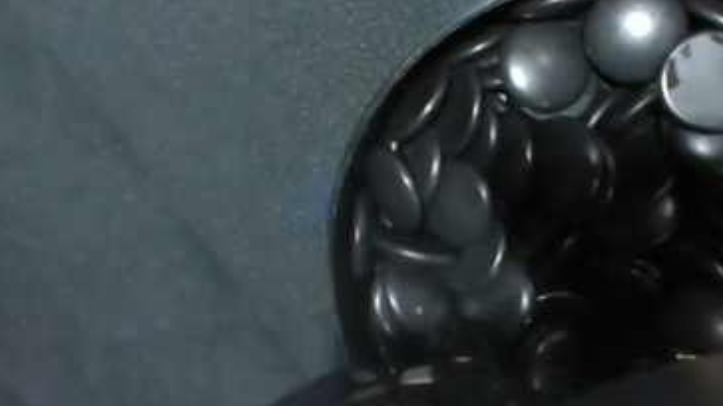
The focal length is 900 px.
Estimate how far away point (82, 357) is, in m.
0.273
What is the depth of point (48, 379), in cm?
27.6
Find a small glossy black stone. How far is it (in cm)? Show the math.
Location: (391, 184)
Endpoints: (373, 150), (413, 230)
Apparent size = sqrt((413 - 373)**2 + (230 - 150)**2) = 89 px
Real size ~ 2.1 cm
Depth = focal length * real size / apparent size = 900 * 2.1 / 89 = 21.2 cm
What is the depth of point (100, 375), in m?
0.273
